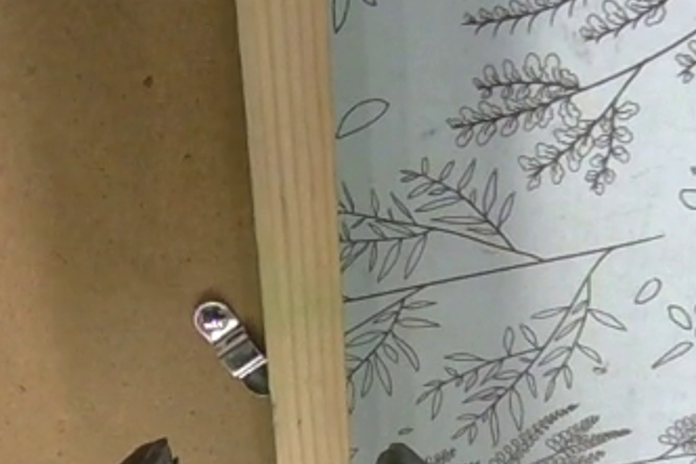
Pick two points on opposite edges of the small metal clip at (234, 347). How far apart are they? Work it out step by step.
Real span ≈ 2.3 cm
Edge pixels: (202, 303), (267, 390)
Span in pixels = √((267 - 202)² + (390 - 303)²) = 109 px
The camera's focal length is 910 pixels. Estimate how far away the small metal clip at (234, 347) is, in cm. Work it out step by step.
Depth = focal length · real span / span in pixels = 910 · 2.3 / 109 = 19.2 cm
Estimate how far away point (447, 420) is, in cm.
20.1
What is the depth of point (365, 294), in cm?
19.0
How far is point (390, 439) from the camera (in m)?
0.203
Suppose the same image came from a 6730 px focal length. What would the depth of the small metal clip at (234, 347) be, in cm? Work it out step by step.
Depth = focal length · real span / span in pixels = 6730 · 2.3 / 109 = 142.0 cm
